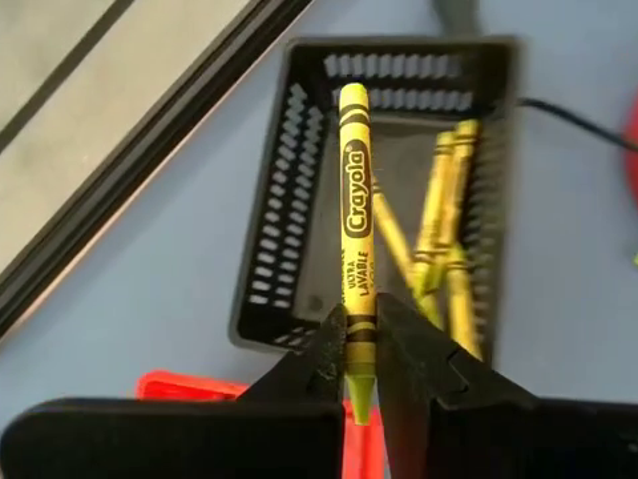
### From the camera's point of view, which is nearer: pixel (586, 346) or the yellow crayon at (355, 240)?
The yellow crayon at (355, 240)

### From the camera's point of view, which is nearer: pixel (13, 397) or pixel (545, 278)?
Pixel (545, 278)

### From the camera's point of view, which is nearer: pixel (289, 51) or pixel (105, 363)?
Pixel (289, 51)

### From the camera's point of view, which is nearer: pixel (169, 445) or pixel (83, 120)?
Pixel (169, 445)

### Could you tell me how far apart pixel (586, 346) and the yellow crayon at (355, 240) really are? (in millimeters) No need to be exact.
Roughly 163 millimeters

